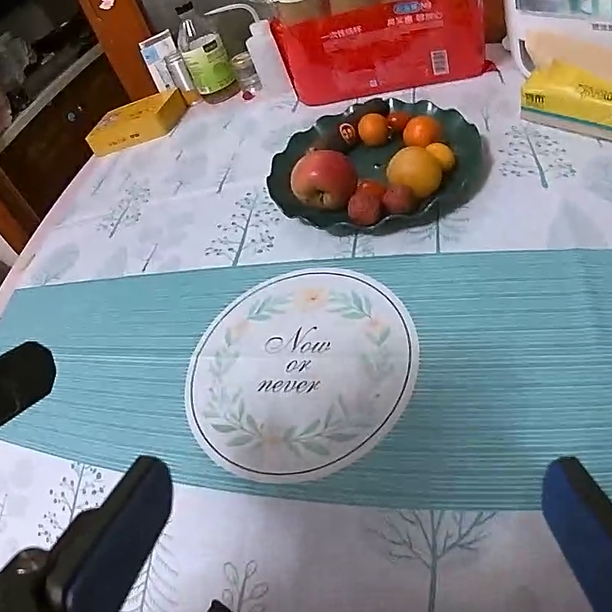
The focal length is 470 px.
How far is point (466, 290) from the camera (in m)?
0.391
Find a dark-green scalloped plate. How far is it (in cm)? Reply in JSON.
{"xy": [472, 163], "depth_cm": 45.1}
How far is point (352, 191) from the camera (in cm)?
45.6
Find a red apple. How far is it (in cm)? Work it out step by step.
Location: (324, 179)
Opposite edges: (290, 180), (356, 180)
Apparent size = 356 - 290 = 66 px
True size ≈ 6.6 cm
Depth = focal length × true size / apparent size = 470 × 6.6 / 66 = 47.0 cm
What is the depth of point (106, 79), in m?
1.627
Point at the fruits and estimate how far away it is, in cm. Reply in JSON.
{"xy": [412, 173], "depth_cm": 43.5}
